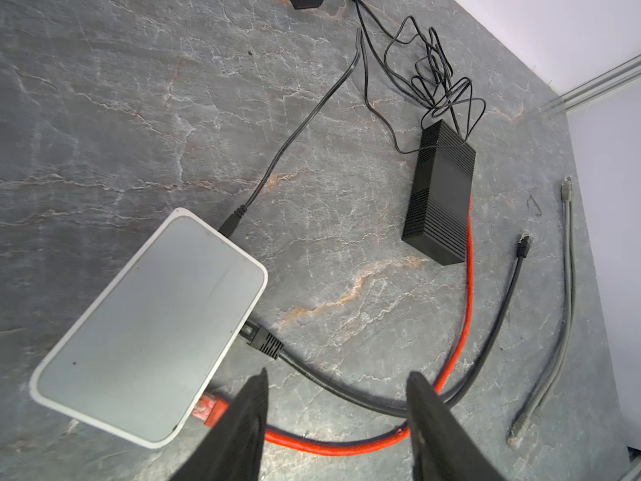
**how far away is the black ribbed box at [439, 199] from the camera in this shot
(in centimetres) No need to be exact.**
Approximately 28 centimetres.

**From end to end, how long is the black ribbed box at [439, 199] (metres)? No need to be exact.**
It comes to about 0.15 metres.

